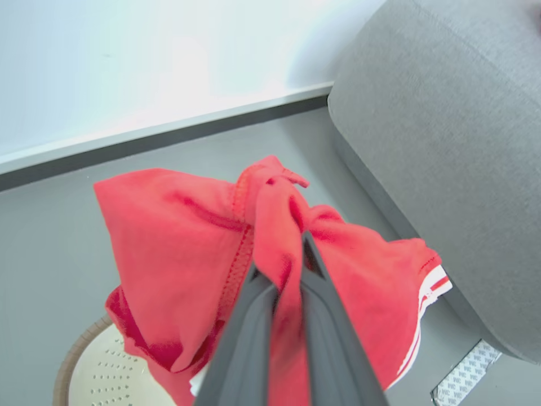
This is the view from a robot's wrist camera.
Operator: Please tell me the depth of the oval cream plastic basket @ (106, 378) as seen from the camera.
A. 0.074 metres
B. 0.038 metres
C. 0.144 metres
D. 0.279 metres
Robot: D
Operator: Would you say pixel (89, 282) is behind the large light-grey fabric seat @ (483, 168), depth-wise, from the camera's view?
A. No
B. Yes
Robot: B
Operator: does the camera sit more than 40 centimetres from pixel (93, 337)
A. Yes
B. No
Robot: B
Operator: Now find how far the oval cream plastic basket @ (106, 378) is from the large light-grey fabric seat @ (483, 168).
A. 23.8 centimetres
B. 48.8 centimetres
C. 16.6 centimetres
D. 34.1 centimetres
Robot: B
